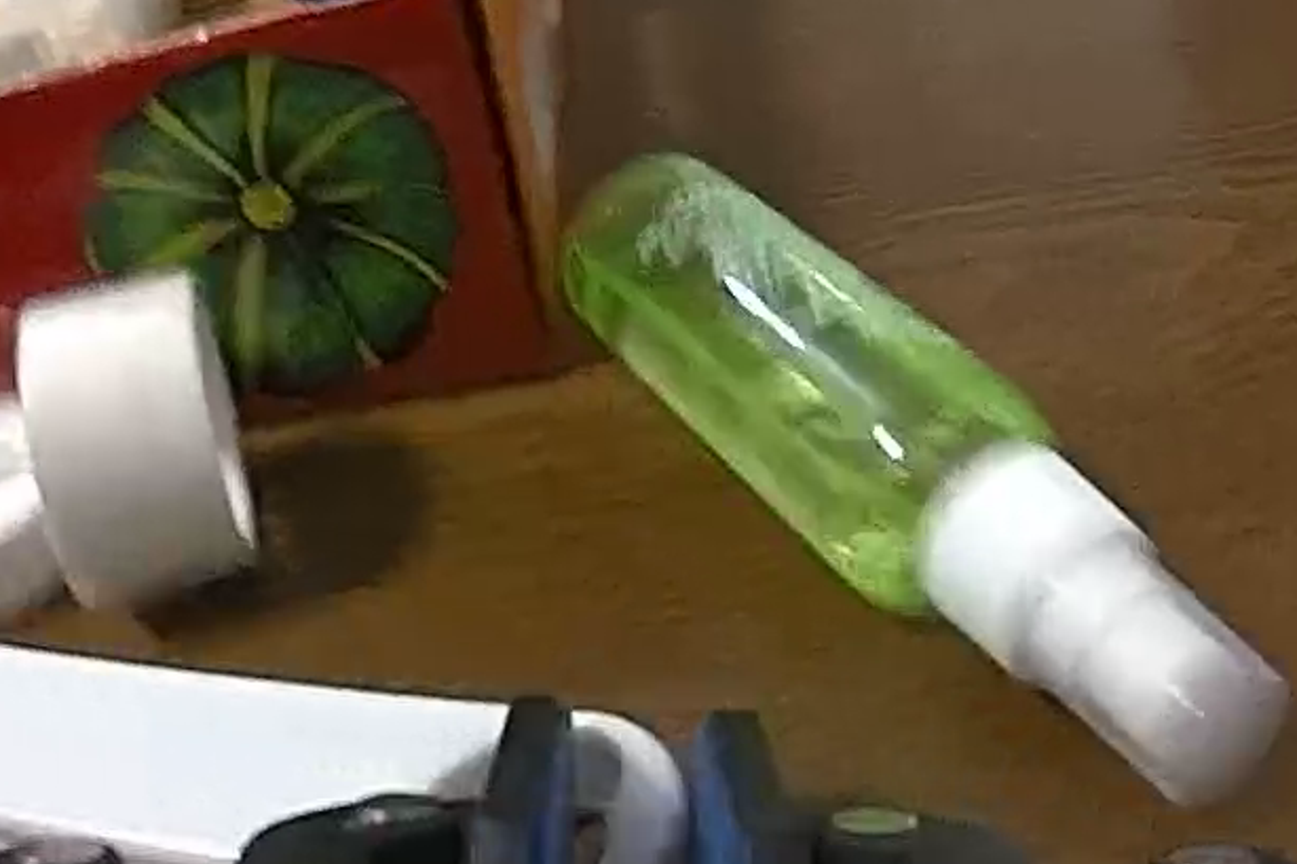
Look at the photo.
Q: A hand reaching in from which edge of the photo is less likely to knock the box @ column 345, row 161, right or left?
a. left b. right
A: b
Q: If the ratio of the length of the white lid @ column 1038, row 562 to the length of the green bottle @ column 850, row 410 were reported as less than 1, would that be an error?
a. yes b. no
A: b
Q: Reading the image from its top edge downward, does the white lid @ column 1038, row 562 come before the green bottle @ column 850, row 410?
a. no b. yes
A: a
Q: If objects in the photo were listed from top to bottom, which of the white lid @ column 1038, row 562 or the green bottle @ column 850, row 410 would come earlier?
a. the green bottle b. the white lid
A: a
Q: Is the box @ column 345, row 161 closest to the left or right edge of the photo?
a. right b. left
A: b
